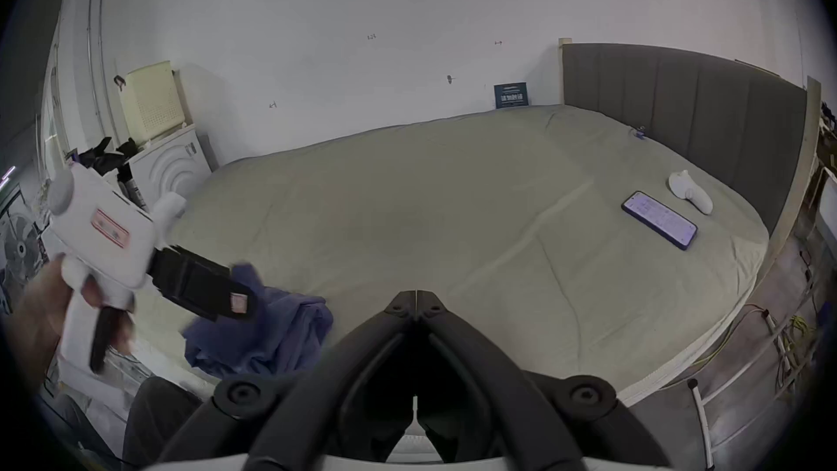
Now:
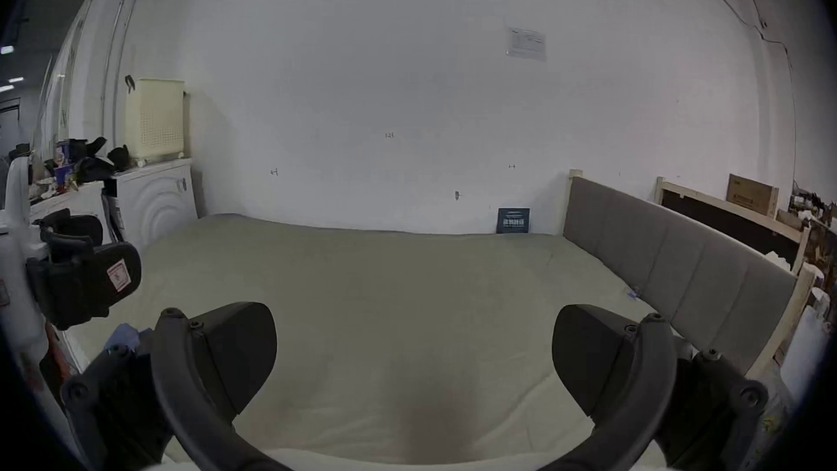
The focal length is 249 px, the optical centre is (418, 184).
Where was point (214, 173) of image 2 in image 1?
[218, 129]
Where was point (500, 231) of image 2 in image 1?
[499, 107]
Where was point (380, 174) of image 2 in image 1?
[371, 75]
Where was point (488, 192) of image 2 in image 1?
[478, 71]
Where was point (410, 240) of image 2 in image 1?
[411, 128]
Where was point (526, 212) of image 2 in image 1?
[523, 86]
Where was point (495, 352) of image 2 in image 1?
[499, 187]
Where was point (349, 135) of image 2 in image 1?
[333, 47]
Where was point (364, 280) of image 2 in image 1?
[367, 161]
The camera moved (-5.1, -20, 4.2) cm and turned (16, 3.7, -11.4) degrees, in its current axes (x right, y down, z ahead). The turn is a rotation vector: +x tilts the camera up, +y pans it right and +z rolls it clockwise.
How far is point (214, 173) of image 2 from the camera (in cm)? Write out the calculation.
Same point in image 1: (218, 129)
Lens distortion: too large to triangulate
Estimated depth ≈ 122.5 cm
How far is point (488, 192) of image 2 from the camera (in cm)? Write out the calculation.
Same point in image 1: (478, 71)
Lens distortion: too large to triangulate
Estimated depth ≈ 120.6 cm
